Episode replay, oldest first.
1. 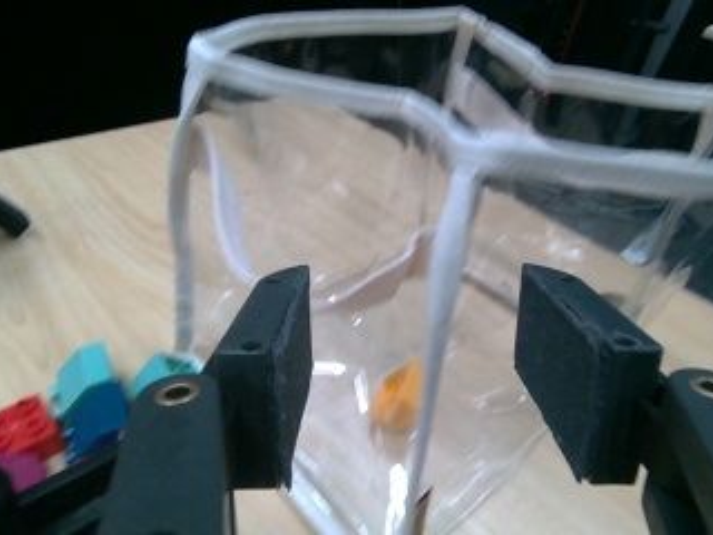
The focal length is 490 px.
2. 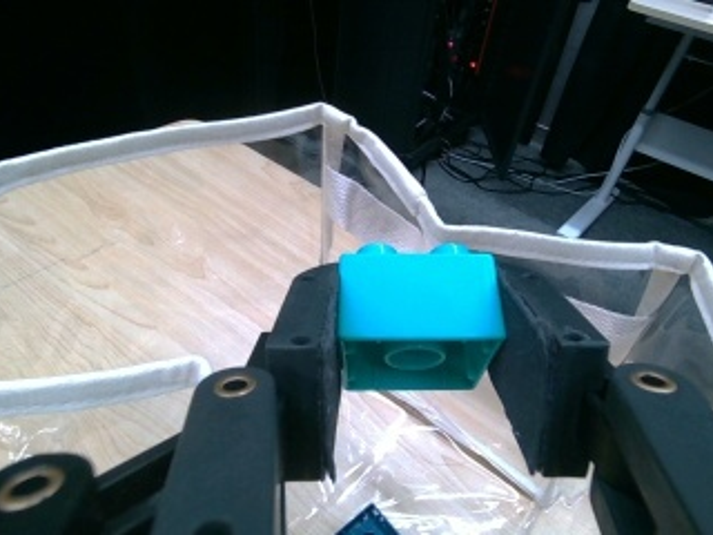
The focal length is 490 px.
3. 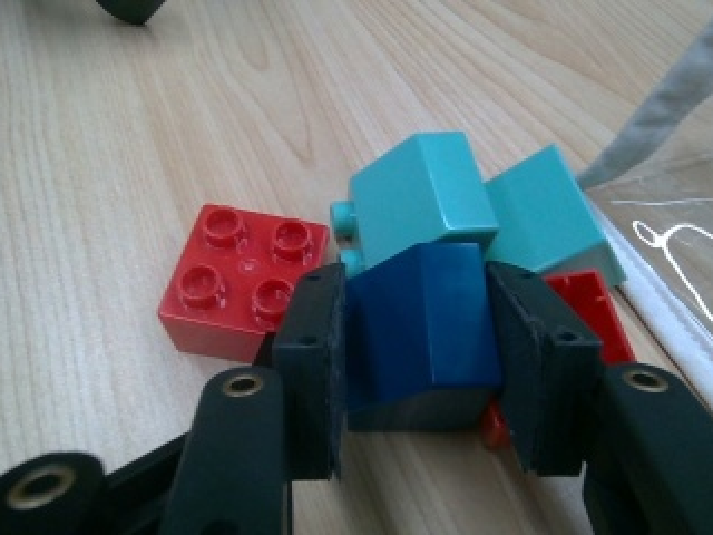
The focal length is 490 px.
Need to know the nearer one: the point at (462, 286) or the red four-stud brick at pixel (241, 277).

point at (462, 286)

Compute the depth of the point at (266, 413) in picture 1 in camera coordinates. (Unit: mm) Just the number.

71

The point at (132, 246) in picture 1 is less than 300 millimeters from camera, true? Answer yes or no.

No

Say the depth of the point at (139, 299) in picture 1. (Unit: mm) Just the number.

372

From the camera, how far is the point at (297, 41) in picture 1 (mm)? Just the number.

289

